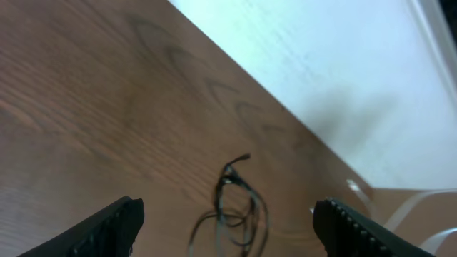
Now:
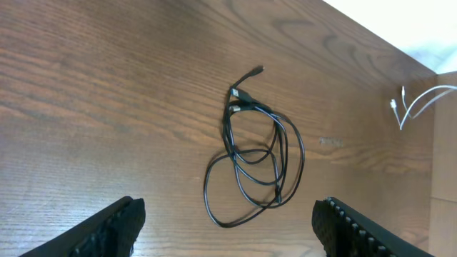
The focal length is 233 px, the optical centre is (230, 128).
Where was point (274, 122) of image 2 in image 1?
[251, 198]
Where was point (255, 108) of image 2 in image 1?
[240, 184]
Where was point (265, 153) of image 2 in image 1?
[240, 221]
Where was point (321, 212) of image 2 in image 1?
on the gripper
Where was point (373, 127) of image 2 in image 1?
hidden
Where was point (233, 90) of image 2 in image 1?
[228, 167]
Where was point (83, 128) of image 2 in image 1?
[123, 170]
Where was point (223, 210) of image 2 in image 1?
out of view
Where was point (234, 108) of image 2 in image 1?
[226, 181]
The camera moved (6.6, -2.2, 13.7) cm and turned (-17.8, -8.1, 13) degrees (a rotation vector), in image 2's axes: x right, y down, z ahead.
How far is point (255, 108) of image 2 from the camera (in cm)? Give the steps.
Match in image 1: (240, 184)
Lens distortion: small
With the camera's turn undone = (240, 184) rotated by (17.8, 8.1, -13) degrees = (277, 104)
Disparity in x = 277 − 255 = 22 px
Pixels from centre = 277 − 230 = 47 px
Depth = (focal length × move right − pixels from centre × move ahead) ÷ disparity = (233 × 6.6 − 47 × 13.7) ÷ 22 = (1537.8 − 643.9) ÷ 22 = 893.9 ÷ 22 = 40.6 cm
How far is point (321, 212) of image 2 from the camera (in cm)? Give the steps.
Match in image 1: it moves with the camera, so can't triangulate
Depth ≈ 9.5 cm
